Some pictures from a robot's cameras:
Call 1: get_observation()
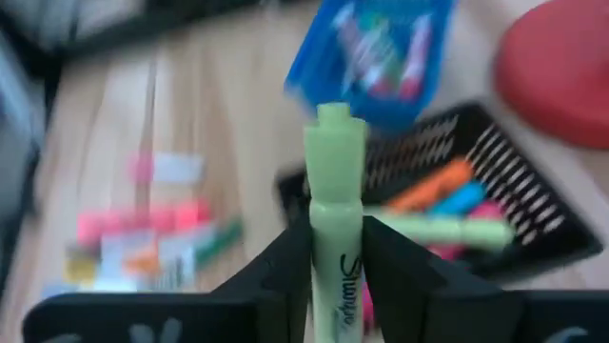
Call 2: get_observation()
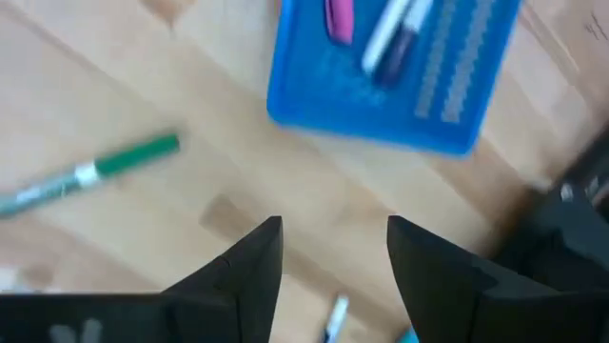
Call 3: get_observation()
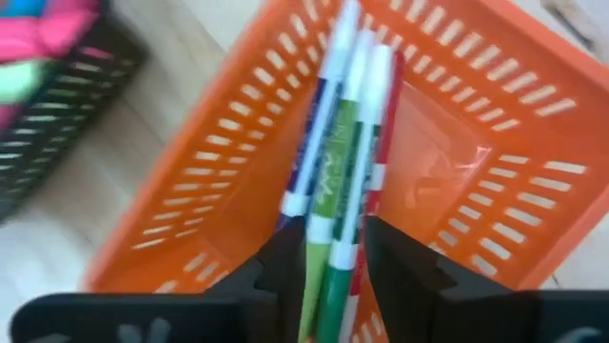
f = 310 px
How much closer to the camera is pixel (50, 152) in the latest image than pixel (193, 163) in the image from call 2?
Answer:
53 millimeters
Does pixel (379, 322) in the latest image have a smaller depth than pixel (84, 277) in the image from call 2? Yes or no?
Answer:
yes
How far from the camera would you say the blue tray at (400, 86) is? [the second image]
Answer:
approx. 204 millimeters
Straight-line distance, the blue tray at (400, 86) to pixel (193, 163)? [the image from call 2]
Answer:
approx. 143 millimeters
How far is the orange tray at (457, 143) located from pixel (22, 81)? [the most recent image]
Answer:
approx. 184 millimeters
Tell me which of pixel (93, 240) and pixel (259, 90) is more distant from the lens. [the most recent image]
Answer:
pixel (93, 240)
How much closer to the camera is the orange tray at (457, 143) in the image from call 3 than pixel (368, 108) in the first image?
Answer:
97 millimeters
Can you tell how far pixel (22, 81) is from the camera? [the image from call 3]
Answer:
approx. 122 millimeters
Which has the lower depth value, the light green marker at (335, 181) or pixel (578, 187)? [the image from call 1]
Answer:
the light green marker at (335, 181)
